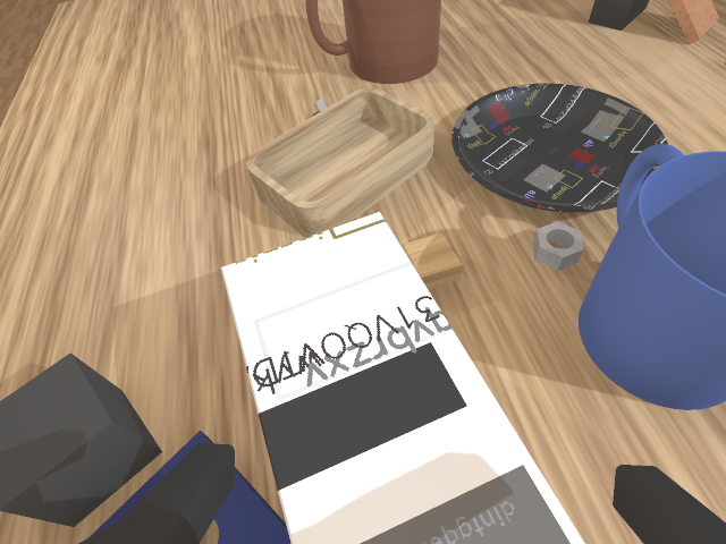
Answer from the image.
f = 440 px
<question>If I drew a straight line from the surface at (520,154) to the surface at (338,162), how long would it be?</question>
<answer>5.5 inches</answer>
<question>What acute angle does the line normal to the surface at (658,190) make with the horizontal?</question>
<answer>1°</answer>
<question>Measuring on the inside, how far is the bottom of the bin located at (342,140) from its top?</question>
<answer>1.0 inches</answer>
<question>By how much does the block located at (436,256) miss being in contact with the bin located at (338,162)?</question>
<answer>2.0 inches</answer>
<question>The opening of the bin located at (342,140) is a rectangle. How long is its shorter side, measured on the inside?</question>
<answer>2.8 inches</answer>
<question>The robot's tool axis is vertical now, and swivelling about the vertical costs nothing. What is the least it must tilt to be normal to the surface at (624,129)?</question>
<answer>35°</answer>
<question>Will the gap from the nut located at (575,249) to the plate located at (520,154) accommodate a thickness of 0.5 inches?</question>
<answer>No</answer>
